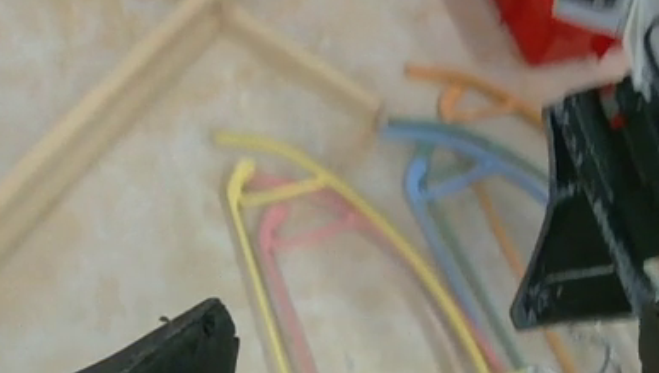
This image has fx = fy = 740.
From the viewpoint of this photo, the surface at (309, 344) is 0.454 m away.
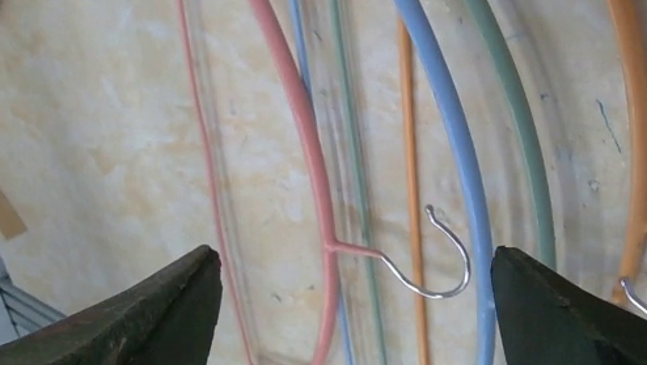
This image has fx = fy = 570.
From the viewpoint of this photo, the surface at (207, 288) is 0.138 m away.
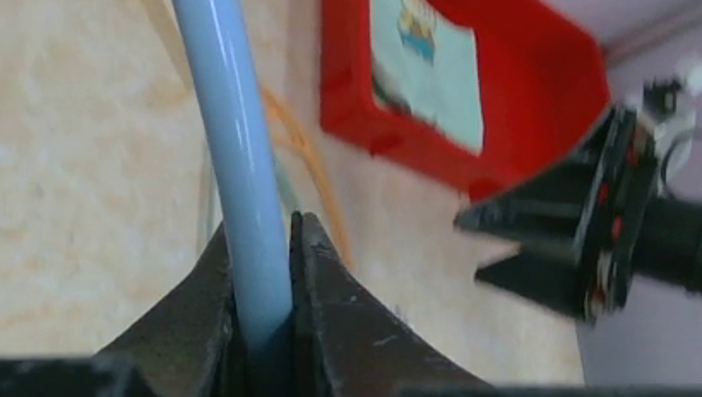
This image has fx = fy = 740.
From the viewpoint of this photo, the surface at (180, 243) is 0.553 m away.
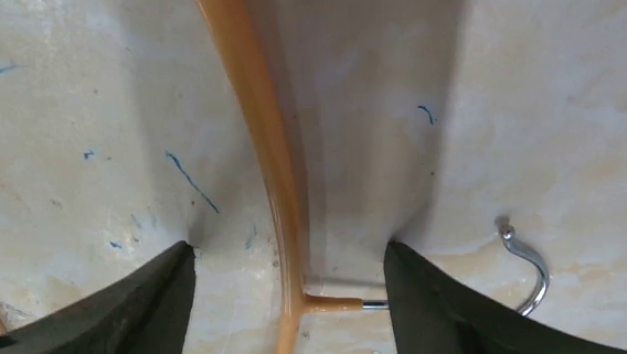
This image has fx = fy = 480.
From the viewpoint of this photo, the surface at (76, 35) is 0.109 m away.
